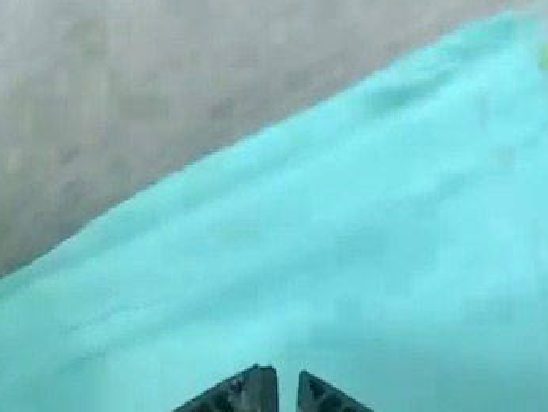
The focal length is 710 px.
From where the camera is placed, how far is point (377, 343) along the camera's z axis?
0.173 meters

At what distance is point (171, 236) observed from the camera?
0.171 m

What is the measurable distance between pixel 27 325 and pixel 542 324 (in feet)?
0.413

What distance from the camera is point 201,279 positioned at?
0.564ft

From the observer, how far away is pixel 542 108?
0.540 ft

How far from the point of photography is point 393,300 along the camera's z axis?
0.172m

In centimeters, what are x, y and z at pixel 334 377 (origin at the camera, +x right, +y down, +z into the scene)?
(1.5, 4.3, 17.5)

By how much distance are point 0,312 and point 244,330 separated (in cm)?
5.8

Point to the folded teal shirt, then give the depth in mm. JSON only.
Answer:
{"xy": [437, 257], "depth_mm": 170}

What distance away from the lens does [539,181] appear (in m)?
0.167

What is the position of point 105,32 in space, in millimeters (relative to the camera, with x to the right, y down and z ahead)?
(-36, -37, 163)

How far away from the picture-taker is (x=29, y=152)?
0.168 metres

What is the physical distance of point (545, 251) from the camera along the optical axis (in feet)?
0.557

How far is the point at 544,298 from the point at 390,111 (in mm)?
60

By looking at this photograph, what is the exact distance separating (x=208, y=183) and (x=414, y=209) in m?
0.049
